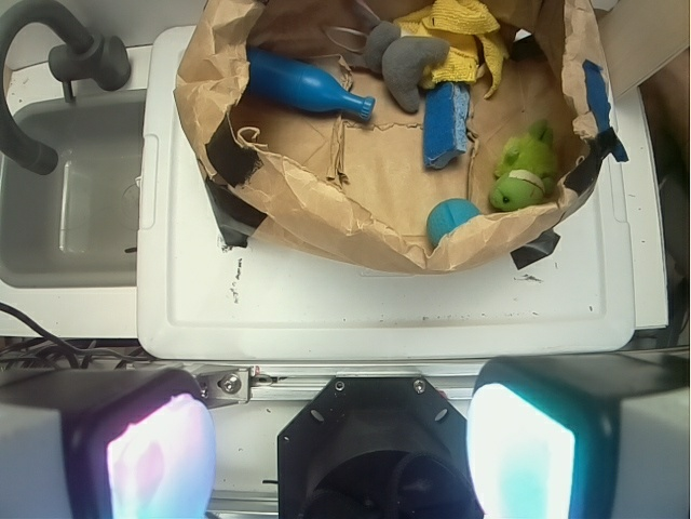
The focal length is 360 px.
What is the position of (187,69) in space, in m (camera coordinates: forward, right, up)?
(0.204, -0.084, 0.115)

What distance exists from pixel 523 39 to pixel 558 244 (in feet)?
0.567

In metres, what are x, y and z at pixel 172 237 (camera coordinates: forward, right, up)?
(0.305, -0.135, 0.024)

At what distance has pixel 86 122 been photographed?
338mm

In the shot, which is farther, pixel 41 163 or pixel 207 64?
pixel 41 163

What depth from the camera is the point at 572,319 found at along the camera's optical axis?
0.279 meters

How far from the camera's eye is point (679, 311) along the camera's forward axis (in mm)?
280

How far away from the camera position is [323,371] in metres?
0.286

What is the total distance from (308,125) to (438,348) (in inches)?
8.27

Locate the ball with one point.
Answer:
(454,222)

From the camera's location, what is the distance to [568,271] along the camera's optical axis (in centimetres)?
28.3

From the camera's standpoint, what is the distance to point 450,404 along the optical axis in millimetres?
261

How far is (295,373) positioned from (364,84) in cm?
24.6

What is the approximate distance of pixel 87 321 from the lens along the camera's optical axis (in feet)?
1.061

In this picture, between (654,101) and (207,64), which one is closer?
(207,64)

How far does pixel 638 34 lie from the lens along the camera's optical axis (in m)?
0.247

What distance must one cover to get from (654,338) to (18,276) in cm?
59.3
